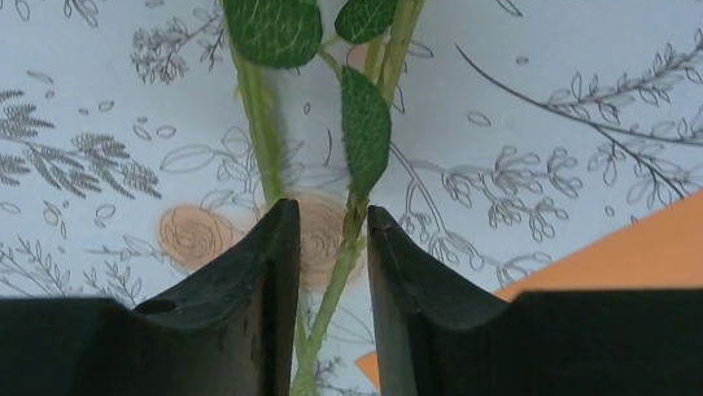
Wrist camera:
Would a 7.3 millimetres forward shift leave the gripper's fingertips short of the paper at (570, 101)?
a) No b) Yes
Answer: b) Yes
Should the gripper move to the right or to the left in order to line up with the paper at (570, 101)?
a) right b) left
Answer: a) right
